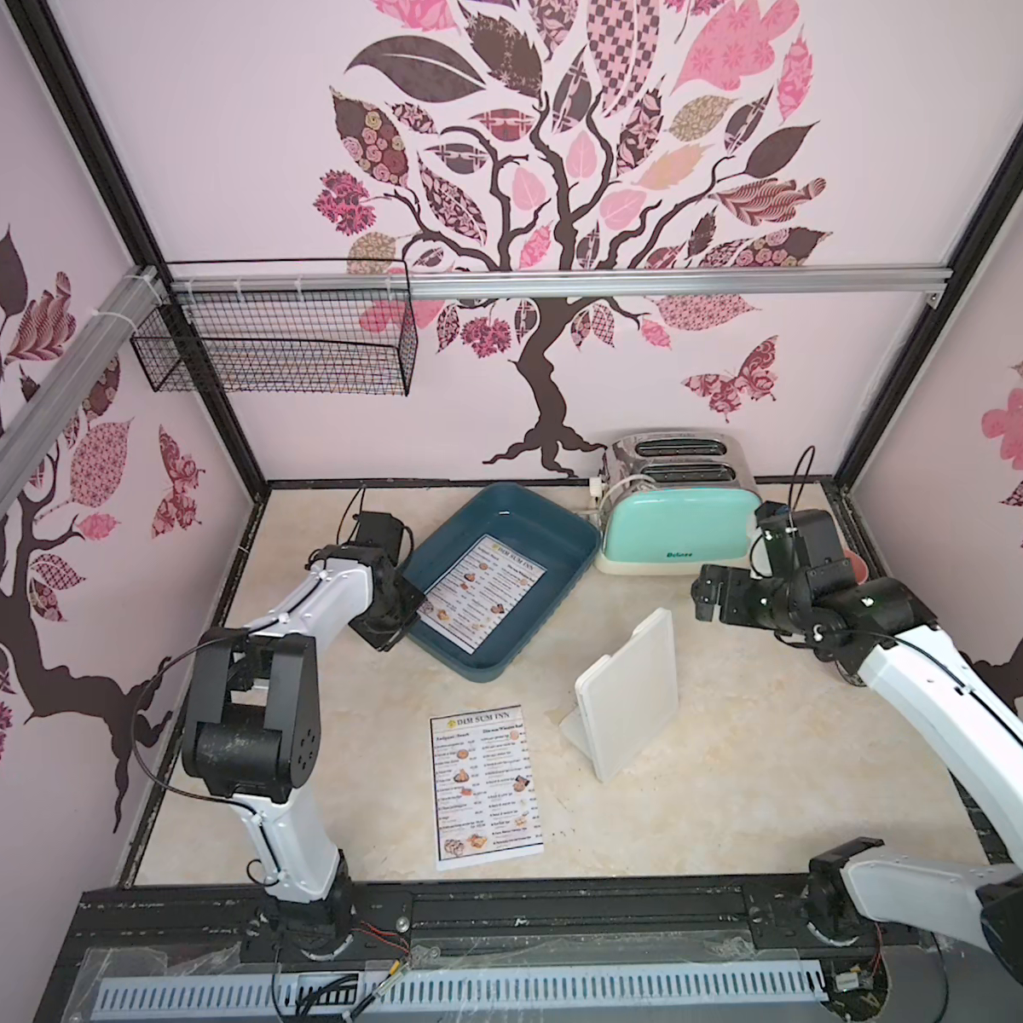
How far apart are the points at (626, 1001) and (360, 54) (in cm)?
114.9
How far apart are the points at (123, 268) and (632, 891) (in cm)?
109.2
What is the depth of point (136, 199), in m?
0.845
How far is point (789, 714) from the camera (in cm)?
92.9
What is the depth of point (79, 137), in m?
0.764
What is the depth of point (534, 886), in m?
0.784
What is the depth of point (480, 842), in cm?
81.5
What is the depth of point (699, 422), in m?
1.184
